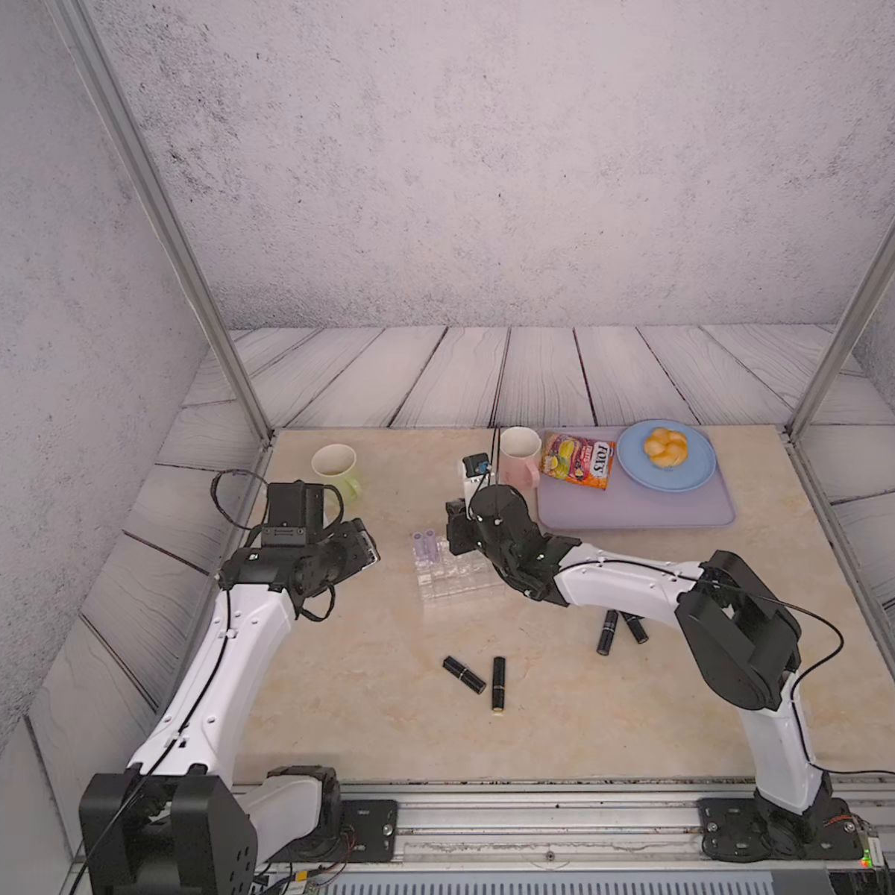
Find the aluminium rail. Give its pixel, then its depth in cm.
(491, 826), 75.9 cm
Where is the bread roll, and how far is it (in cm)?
(666, 448), 115.1 cm
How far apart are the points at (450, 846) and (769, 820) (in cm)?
39.5
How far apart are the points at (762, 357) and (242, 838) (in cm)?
112.9
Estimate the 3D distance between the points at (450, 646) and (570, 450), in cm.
45.8
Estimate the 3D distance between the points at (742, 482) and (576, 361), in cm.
41.6
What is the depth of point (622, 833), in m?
0.76
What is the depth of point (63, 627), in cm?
70.2
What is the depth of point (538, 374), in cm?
116.1
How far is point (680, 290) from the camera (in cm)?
101.8
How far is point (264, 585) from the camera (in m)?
0.54
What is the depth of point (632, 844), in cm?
73.9
